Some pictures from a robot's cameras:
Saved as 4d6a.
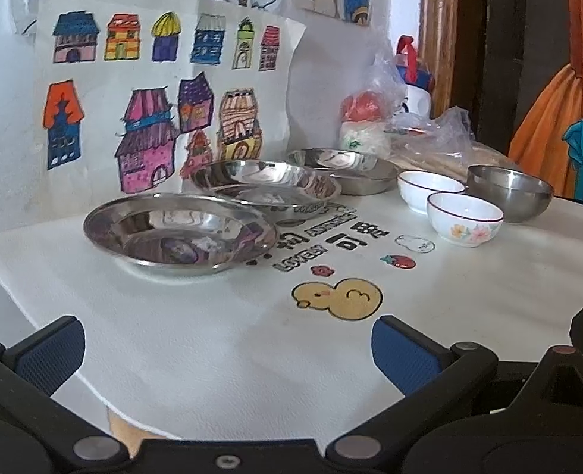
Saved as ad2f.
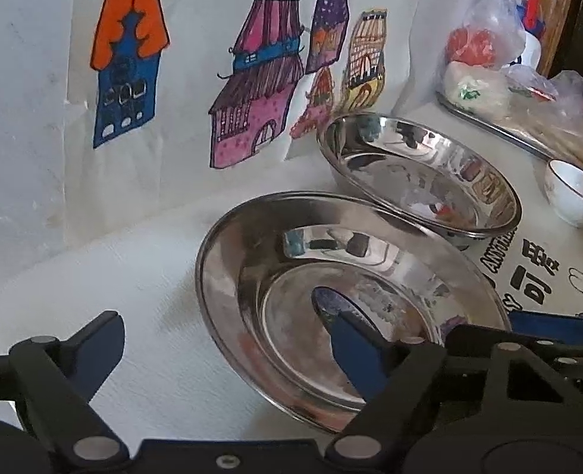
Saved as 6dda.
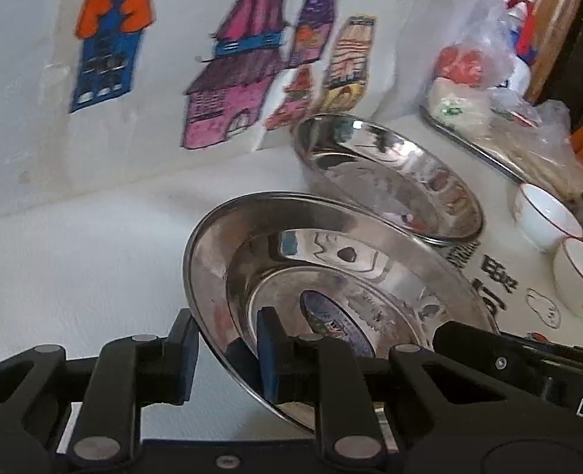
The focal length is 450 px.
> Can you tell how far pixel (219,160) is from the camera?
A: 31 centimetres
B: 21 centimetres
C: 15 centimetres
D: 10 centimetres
A
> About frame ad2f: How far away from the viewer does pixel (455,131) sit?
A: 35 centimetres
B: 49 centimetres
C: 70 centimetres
B
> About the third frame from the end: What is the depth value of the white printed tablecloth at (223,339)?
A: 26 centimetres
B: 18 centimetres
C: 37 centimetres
A
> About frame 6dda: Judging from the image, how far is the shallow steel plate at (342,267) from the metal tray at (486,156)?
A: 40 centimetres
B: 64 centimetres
A
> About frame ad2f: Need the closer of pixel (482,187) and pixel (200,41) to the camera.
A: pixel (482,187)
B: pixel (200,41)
B
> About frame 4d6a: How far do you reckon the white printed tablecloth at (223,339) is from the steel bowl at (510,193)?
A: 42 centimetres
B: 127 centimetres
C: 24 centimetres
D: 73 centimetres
A
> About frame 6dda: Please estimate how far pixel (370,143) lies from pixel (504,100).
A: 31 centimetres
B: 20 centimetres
A
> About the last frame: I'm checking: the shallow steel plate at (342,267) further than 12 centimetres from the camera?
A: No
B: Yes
B
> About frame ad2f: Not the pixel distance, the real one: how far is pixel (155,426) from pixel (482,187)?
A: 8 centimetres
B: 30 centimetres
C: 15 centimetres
B
